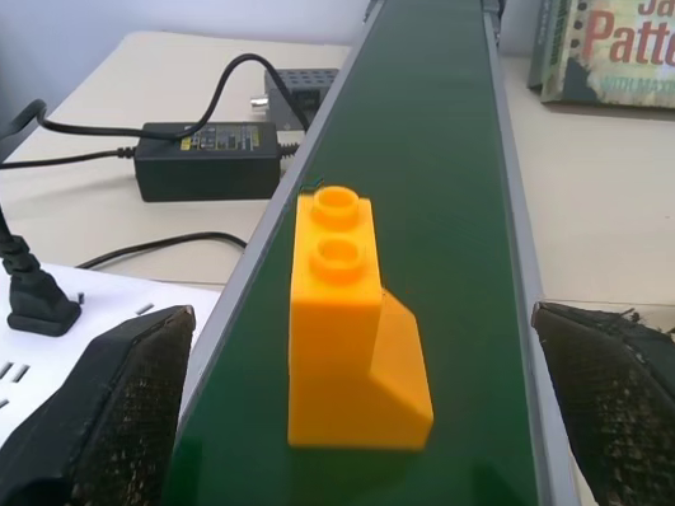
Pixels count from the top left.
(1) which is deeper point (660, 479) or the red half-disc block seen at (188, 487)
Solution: Not in the image.
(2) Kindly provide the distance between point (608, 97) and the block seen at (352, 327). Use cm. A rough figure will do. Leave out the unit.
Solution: 45
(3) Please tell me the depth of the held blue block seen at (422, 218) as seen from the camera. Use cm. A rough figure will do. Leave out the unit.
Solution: Can't see any held blue block.
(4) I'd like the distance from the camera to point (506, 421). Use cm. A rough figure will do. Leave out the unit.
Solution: 12
